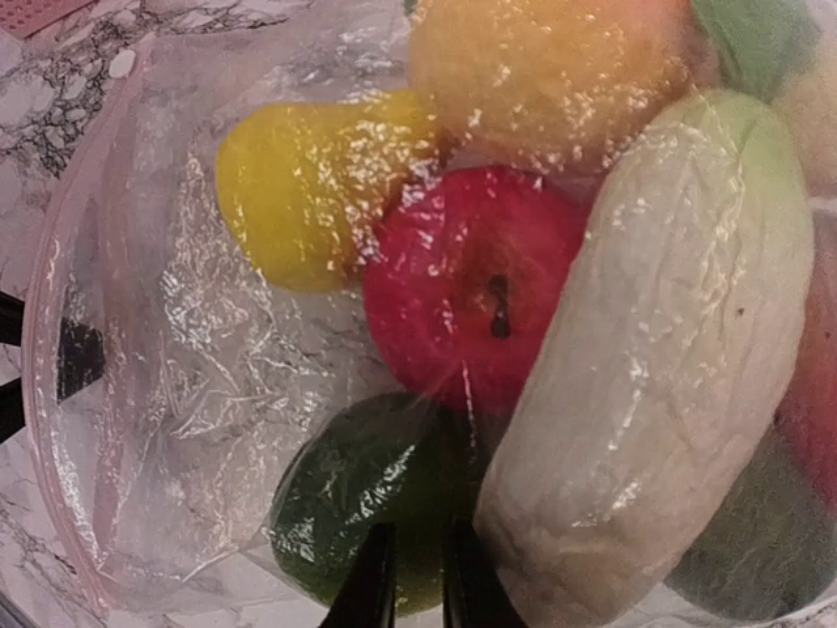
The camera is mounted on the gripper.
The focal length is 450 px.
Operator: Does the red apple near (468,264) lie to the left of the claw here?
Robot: no
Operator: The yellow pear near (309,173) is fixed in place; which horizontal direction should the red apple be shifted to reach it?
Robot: left
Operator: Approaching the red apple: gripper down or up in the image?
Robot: up
